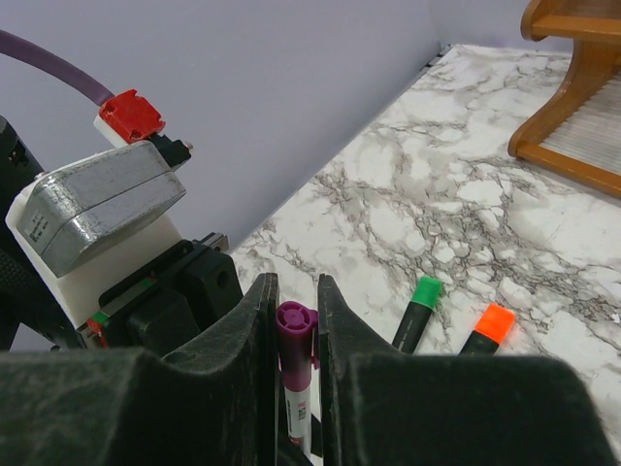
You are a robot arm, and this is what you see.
camera to the point at <161, 102> longer than camera to the point at <478, 37>? Reply YES or NO.
NO

Pick the nearer of the point at <553, 243> and the point at <159, 195>.
The closer one is the point at <159, 195>.

what is distance between the point at <394, 187> and the point at <149, 293>
Somewhere around 45.7 centimeters.

Which one is more in the foreground, the point at <149, 293> or the point at <394, 187>?
The point at <149, 293> is the nearer one.

The point at <55, 181> — depth?
The point at <55, 181> sits about 10.6 centimeters away.

